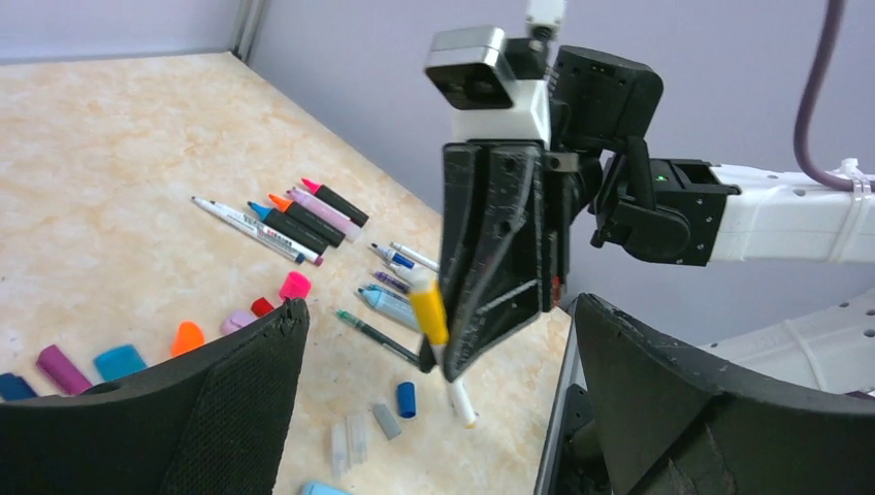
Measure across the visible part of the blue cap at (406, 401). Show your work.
Actual size ≈ 3.3 cm
Edges: (404, 382), (408, 418)
Apparent size = √((408 − 404)² + (418 − 382)²) = 36 px
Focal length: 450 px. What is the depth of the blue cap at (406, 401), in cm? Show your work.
Distance from the camera = focal length × actual size ÷ apparent size = 450 × 3.3 ÷ 36 = 41.2 cm
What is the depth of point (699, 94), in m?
0.578
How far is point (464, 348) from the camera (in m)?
0.227
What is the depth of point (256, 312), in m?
0.411
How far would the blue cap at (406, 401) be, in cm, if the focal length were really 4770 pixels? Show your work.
Distance from the camera = focal length × actual size ÷ apparent size = 4770 × 3.3 ÷ 36 = 437.2 cm
